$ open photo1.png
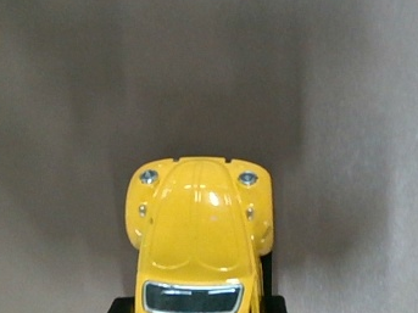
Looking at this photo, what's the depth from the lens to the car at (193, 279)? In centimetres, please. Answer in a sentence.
That's 12.7 centimeters.

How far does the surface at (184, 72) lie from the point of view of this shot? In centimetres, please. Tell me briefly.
Roughly 15.4 centimeters from the viewpoint.

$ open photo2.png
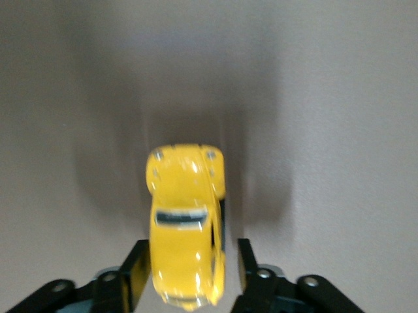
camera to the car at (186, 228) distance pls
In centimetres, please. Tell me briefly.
Depth: 12.6 centimeters.

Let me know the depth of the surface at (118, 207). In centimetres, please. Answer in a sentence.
It's 16.7 centimeters away.

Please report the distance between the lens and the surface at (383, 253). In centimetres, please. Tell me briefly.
15.6 centimeters.

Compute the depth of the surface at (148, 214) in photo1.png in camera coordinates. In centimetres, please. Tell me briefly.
13.6 centimeters or so.

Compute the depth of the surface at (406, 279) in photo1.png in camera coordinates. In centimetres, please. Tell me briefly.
Approximately 15.5 centimeters.

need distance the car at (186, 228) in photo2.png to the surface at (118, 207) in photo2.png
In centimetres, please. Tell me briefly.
Estimated: 6.3 centimeters.

